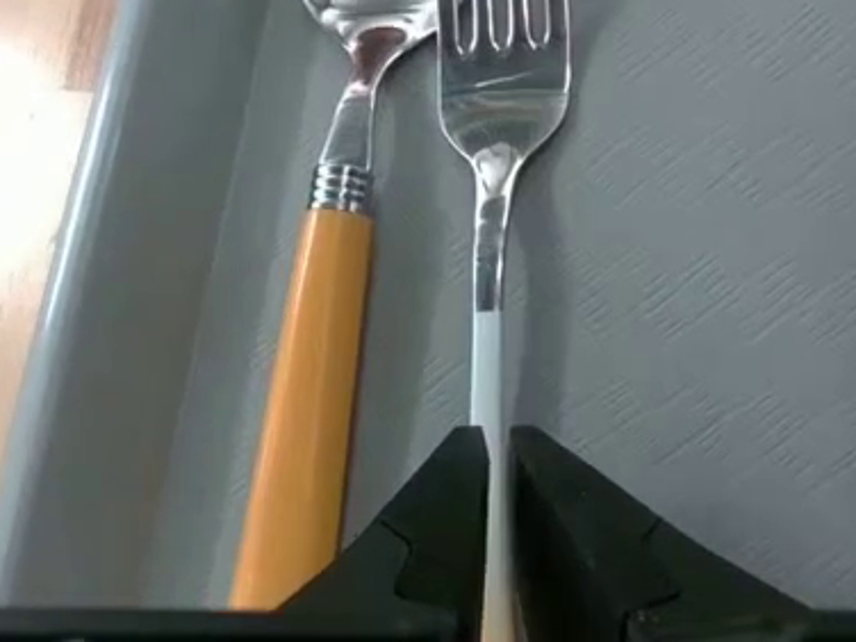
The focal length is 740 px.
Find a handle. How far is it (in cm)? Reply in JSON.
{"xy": [297, 499], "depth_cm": 11.2}
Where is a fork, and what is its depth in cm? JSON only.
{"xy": [504, 69], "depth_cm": 11.6}
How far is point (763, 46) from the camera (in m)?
0.117
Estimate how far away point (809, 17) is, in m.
0.116
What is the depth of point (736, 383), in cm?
11.1
